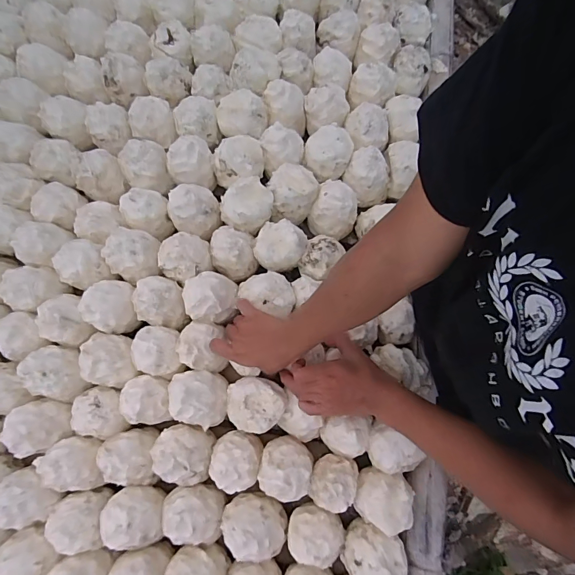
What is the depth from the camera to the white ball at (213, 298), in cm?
64.8
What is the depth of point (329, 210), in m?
0.68
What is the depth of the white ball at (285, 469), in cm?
61.3
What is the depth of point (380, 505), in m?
0.56
